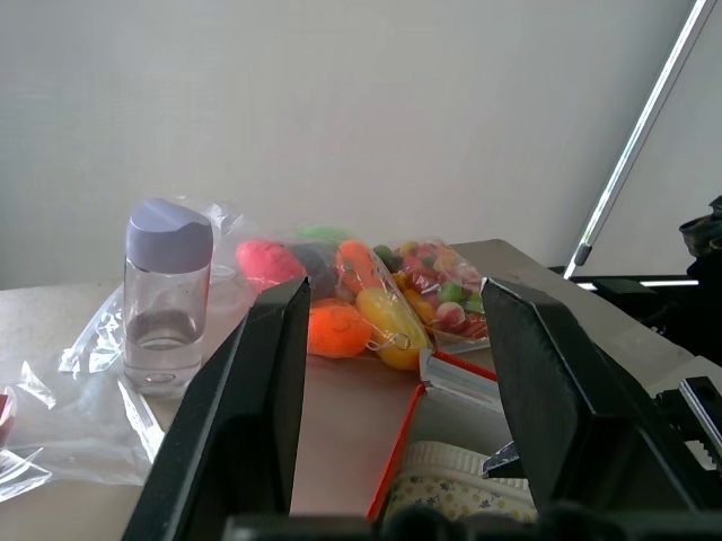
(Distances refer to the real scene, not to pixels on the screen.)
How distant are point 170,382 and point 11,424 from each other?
0.273ft

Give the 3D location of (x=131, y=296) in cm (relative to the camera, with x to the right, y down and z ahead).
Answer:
(-13.9, 1.5, 26.7)

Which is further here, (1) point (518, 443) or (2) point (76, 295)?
(2) point (76, 295)

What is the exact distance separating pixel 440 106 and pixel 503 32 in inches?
6.92

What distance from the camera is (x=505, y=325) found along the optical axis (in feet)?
0.288

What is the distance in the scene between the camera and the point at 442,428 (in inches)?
11.48

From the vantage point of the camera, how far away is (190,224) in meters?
0.253

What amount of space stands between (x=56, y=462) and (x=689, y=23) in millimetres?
1290

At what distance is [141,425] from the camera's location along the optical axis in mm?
265

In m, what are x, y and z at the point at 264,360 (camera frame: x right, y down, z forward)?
(-0.014, 0.013, 0.066)

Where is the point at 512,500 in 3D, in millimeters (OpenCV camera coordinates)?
(83, 126, 242)

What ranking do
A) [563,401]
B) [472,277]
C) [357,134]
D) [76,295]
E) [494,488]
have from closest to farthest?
1. [563,401]
2. [494,488]
3. [76,295]
4. [472,277]
5. [357,134]

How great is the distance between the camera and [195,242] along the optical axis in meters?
0.260

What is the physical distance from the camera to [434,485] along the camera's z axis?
9.98 inches

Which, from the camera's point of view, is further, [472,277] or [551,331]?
[472,277]

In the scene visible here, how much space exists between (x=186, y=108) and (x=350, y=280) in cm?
31.2

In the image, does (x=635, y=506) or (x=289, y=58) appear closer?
(x=635, y=506)

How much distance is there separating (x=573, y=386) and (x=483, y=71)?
840 mm

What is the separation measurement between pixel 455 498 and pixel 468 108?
2.344 ft

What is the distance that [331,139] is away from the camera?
693mm

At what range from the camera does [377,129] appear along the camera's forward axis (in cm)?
73.5

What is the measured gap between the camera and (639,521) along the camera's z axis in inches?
2.00

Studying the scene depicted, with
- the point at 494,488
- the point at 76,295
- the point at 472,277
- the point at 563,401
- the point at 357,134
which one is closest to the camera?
the point at 563,401
